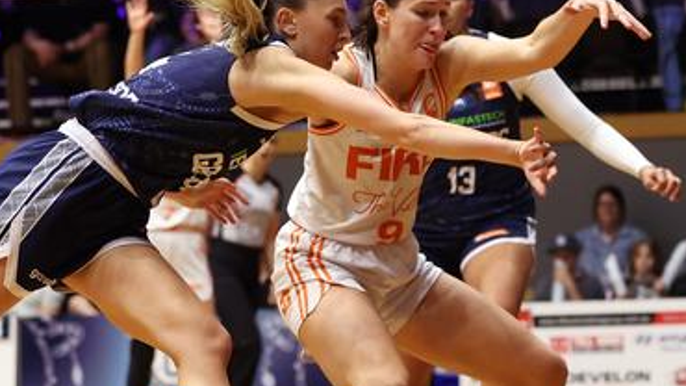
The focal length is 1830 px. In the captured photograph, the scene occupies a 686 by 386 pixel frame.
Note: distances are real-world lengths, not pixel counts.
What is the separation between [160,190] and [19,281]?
43 centimetres

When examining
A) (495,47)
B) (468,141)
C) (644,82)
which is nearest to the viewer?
(468,141)

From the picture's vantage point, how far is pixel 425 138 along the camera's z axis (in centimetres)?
421

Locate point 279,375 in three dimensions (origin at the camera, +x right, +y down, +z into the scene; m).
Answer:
(-0.42, 1.19, 11.96)

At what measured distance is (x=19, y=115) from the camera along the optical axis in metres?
13.4

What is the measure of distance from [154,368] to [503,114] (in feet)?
18.3

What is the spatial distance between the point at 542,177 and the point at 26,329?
862cm

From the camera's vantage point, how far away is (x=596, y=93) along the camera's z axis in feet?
40.5

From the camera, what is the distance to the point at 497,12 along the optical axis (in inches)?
480

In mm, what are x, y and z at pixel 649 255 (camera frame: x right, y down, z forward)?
(1976, 400, 11856)

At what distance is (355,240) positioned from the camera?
488cm

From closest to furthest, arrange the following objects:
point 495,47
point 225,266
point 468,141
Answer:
1. point 468,141
2. point 495,47
3. point 225,266

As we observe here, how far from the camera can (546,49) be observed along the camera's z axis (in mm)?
4767

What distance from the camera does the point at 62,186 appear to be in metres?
4.61

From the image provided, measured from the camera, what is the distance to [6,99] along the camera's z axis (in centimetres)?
1337

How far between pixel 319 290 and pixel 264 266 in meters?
6.90

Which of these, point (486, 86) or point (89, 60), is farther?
point (89, 60)

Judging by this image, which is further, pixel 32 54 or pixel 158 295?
pixel 32 54

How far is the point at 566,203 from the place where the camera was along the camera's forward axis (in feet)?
42.9

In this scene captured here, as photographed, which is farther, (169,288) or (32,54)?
(32,54)

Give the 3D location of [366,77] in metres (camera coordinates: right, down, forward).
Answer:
(0.06, -0.31, 4.85)

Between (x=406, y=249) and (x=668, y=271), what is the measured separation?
24.1ft

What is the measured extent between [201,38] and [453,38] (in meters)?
7.37
